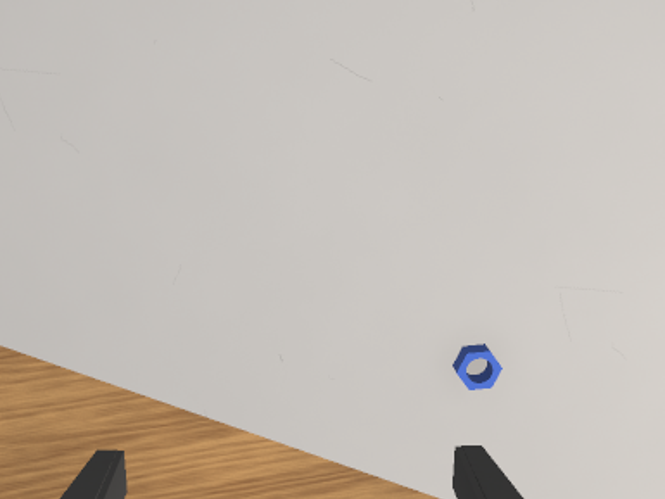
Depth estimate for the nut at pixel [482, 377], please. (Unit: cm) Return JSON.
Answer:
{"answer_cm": 23.4}
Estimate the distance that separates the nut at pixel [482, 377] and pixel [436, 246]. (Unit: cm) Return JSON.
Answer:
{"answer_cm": 4.7}
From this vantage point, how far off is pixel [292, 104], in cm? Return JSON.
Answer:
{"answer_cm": 21.5}
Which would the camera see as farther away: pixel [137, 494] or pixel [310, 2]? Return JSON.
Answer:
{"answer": "pixel [137, 494]"}
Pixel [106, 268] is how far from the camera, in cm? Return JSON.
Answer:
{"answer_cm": 22.4}
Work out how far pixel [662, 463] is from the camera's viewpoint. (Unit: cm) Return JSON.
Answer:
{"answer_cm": 24.8}
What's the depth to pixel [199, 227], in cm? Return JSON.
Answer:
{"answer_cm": 22.2}
